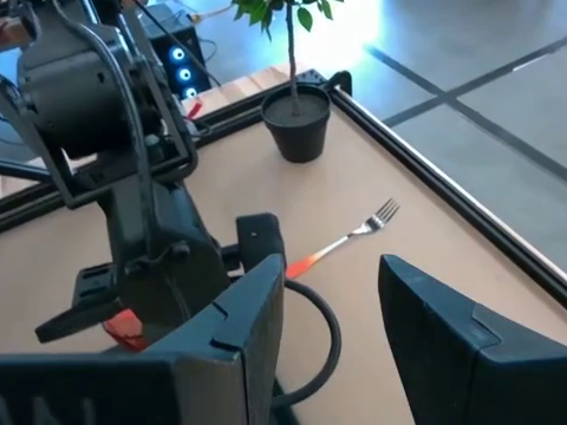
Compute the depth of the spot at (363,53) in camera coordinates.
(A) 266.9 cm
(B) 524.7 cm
(A)
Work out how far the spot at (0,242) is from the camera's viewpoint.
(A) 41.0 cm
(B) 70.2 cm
(B)
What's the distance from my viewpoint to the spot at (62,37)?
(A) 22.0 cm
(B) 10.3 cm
(A)
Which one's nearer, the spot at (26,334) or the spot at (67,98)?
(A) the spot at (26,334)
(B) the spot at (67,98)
(B)
